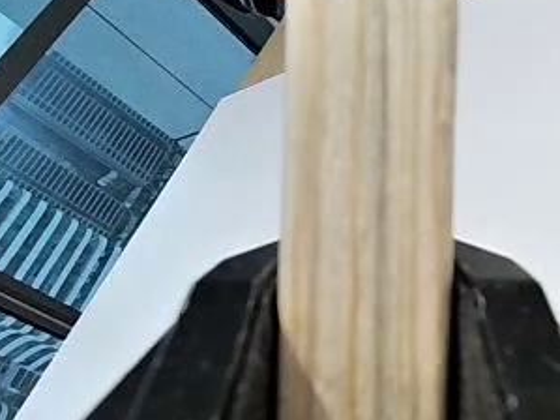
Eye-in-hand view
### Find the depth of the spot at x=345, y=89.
7.8 cm

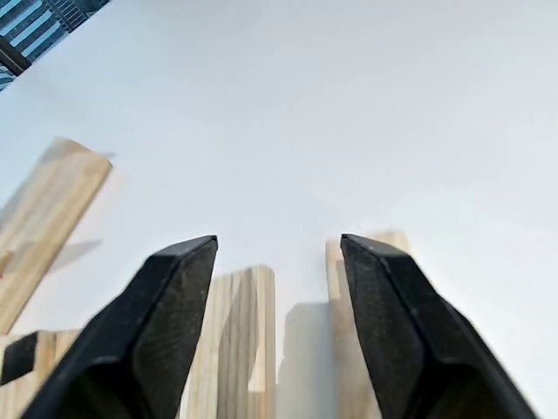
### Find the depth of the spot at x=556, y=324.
10.2 cm

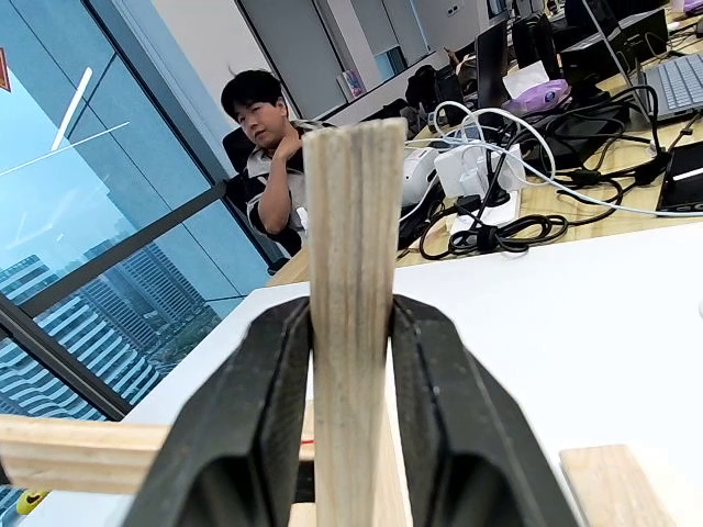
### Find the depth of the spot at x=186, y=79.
155.7 cm

